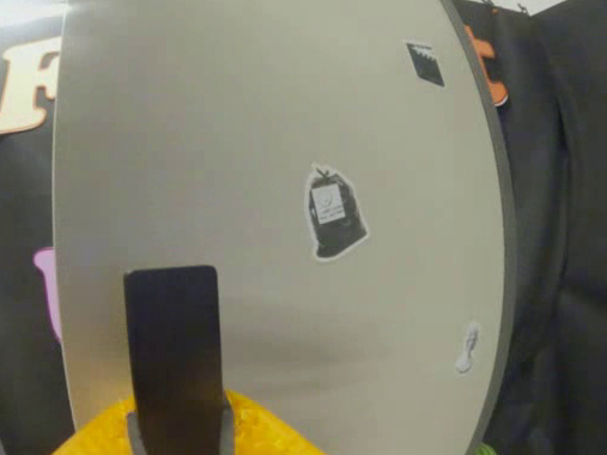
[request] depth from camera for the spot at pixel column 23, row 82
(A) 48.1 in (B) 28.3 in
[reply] (B)
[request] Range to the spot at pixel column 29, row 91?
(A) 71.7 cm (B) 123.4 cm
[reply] (A)
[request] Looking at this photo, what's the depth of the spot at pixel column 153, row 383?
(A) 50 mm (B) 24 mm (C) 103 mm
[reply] (C)
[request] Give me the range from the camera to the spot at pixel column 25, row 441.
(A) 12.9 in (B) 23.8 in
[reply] (B)
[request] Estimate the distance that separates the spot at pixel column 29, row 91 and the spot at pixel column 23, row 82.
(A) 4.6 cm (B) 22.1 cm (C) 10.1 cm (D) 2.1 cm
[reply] (A)
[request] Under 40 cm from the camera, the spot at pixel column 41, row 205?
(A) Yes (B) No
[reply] (B)
